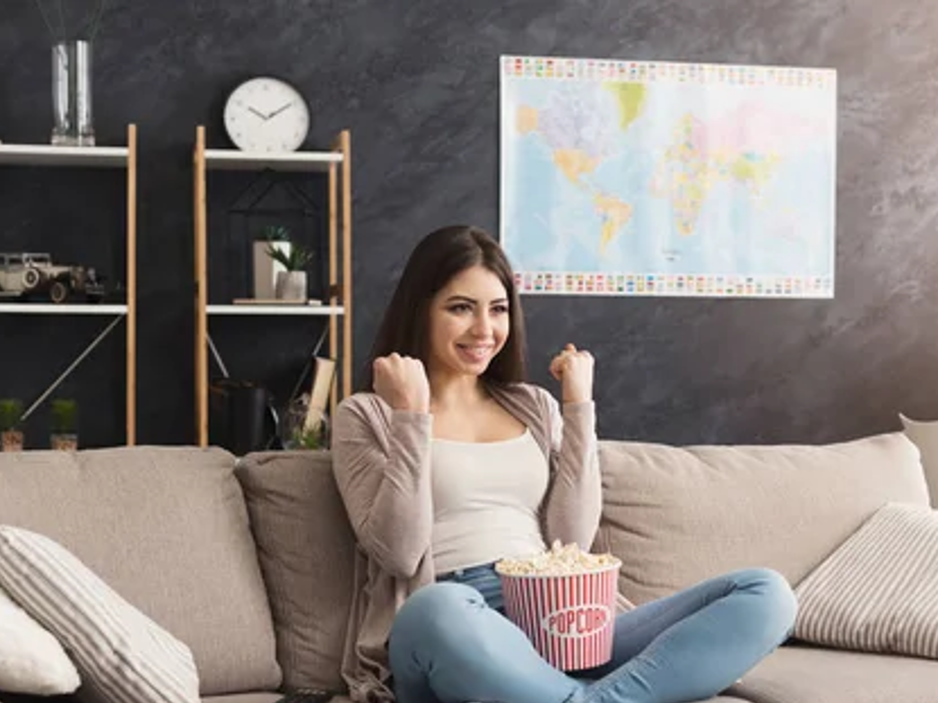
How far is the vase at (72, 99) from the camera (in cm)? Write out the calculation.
Edges: (73, 40), (72, 146)
Real size: about 26.0 cm
Size in pixels = sqrt((73 - 72)^2 + (146 - 40)^2) = 106 px
Focal length: about 1720 px
Depth = focal length * real size / size in pixels = 1720 * 26.0 / 106 = 421.9 cm
